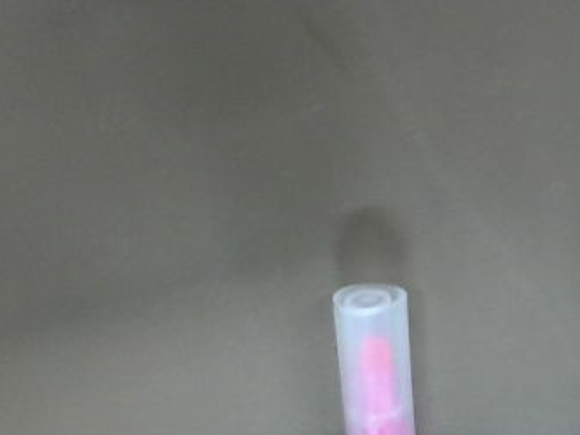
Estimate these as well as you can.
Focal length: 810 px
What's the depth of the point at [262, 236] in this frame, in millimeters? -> 186 mm.
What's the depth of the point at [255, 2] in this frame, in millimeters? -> 171 mm.
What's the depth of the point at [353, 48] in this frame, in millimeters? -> 171 mm.
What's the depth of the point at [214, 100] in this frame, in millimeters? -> 178 mm.
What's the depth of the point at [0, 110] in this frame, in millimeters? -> 186 mm.
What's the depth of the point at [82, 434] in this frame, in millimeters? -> 207 mm.
